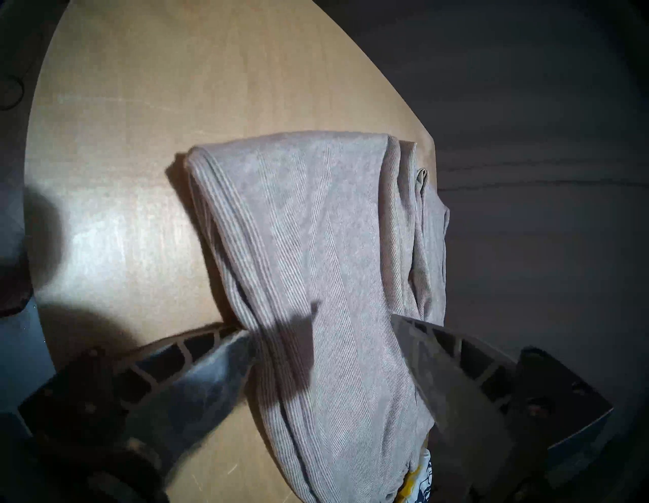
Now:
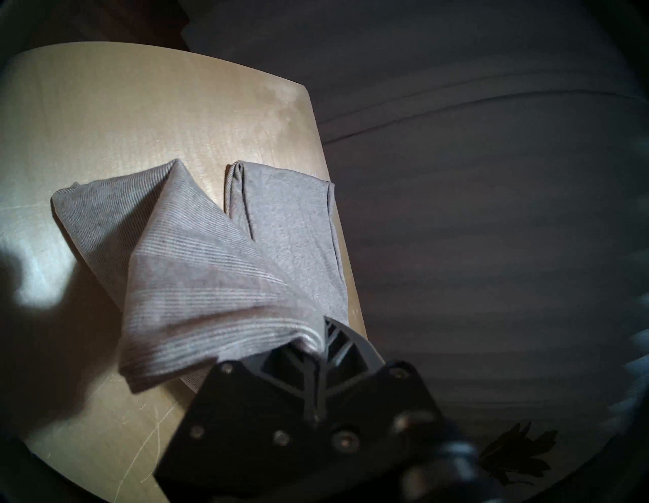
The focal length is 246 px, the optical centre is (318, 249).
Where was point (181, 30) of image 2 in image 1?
hidden
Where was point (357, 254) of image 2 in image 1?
hidden
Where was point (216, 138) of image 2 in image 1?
hidden
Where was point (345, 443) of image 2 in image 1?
on the gripper
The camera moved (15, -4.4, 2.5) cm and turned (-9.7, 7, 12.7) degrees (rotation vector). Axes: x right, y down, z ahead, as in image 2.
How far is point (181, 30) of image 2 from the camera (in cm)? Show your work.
In image 1: hidden, so can't triangulate
Depth: about 98.4 cm
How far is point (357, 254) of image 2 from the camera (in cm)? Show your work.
In image 1: hidden, so can't triangulate
Depth: about 111.6 cm
